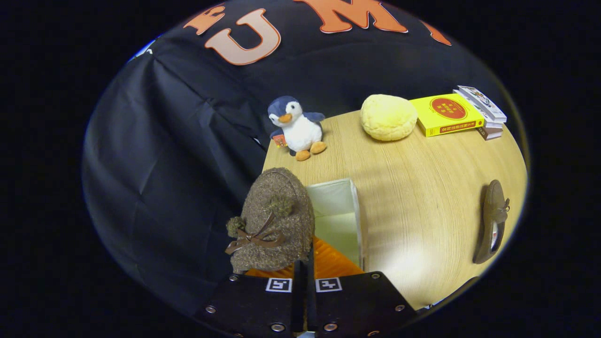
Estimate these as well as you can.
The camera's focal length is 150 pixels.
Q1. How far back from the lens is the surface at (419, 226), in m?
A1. approx. 0.246 meters

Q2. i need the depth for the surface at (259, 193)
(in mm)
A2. approx. 149 millimeters

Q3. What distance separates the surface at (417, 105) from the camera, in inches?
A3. approx. 14.3 inches

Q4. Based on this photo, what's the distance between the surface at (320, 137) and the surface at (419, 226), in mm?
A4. approx. 393 millimeters

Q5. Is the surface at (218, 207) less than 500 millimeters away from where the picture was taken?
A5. no

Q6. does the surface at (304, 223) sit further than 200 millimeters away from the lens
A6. no

